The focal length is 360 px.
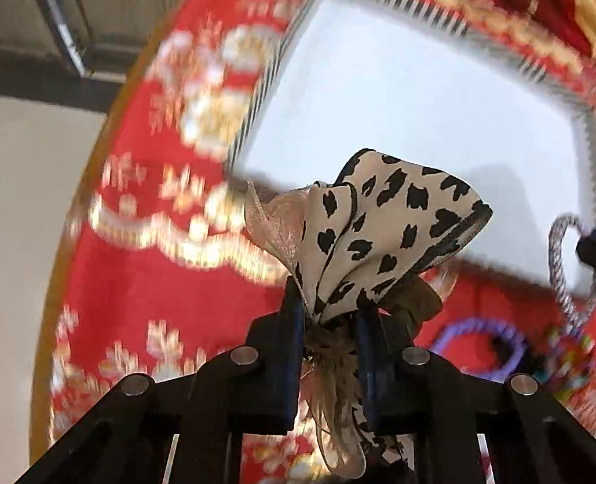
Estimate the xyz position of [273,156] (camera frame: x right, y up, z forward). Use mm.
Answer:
(-18, 59, 242)

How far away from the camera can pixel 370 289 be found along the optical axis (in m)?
0.107

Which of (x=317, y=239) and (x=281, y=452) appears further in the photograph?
(x=281, y=452)

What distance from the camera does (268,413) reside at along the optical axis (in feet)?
0.221

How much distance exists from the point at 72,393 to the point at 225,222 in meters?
0.157

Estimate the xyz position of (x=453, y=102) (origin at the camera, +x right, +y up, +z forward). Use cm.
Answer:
(13.9, 12.3, 27.9)

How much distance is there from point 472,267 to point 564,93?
0.255m

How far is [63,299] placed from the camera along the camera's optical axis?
189mm

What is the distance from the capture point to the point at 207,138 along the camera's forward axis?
0.239 m

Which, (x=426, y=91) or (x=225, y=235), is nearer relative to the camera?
(x=225, y=235)

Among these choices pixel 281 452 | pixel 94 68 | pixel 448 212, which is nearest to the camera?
pixel 448 212

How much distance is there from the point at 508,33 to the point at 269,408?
0.469m

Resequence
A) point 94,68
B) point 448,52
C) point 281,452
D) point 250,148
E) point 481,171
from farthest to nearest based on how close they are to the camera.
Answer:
point 94,68 → point 448,52 → point 481,171 → point 250,148 → point 281,452

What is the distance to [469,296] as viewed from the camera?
243 millimetres

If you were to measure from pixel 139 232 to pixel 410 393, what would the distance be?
0.195 m

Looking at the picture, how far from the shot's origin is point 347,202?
0.111 metres

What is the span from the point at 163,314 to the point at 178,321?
10 millimetres

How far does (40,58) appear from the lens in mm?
998

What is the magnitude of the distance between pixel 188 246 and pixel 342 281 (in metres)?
0.140

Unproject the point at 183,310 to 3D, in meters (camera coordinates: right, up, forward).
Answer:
(-0.071, -0.044, 0.213)

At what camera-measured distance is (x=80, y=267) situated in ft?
0.645

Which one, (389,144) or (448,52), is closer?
(389,144)

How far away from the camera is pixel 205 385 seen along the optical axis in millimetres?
72
